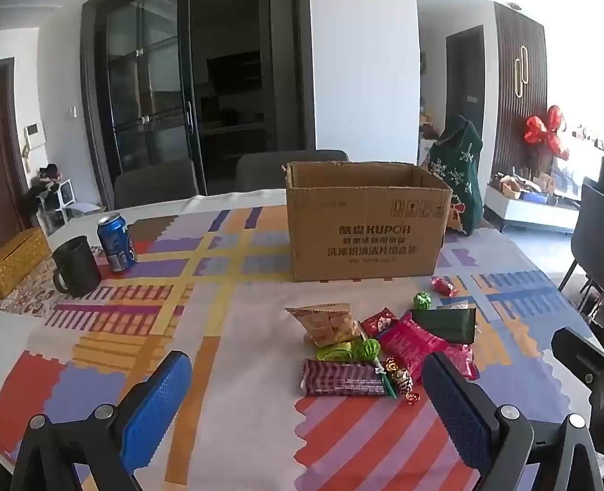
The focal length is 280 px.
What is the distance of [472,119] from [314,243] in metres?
3.428

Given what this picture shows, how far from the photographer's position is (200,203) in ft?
2.637

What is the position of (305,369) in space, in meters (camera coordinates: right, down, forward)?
(0.003, 0.131, 0.274)

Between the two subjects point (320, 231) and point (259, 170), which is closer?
point (320, 231)

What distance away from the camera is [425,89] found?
3.399 meters

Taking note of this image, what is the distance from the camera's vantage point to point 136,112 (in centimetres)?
150.7

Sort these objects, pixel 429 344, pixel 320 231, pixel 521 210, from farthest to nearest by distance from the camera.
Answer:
1. pixel 521 210
2. pixel 320 231
3. pixel 429 344

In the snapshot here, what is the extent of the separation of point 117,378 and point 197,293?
0.606 feet

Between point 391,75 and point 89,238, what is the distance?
1582 millimetres

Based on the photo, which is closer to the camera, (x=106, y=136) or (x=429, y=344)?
(x=429, y=344)

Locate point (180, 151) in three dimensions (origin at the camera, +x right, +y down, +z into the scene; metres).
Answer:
(-0.800, -0.642, 1.659)

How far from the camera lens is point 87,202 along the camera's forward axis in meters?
1.657

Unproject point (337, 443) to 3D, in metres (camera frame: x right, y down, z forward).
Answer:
(0.031, 0.177, 0.203)

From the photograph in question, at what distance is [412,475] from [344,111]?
5.143ft

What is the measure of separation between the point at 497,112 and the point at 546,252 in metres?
1.368

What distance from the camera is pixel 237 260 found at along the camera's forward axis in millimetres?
497

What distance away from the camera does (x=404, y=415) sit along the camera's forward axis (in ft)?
0.728

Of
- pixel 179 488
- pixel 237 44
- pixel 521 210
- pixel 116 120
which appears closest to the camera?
pixel 179 488

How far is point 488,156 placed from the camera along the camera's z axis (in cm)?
220.8

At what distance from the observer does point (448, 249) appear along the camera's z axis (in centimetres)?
49.8

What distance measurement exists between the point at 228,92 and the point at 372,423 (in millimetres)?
3409

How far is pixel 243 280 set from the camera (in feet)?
1.436

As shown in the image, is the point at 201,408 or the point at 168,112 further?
the point at 168,112
